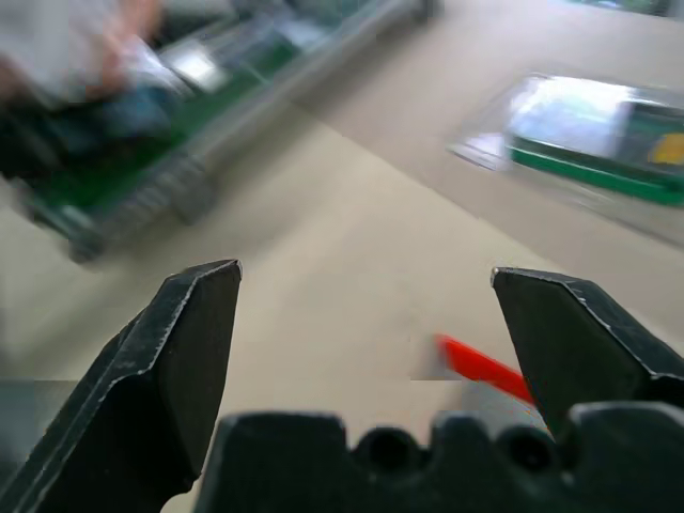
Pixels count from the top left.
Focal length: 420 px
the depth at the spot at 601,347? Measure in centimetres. The depth is 6.6 centimetres.
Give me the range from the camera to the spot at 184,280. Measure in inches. Somewhere near 3.0 inches.
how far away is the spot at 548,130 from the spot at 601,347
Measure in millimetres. I'd say 369 millimetres.
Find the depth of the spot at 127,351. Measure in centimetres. That's 6.1 centimetres.
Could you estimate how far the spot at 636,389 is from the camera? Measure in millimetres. 60 millimetres or so.
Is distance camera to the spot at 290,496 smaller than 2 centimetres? No.
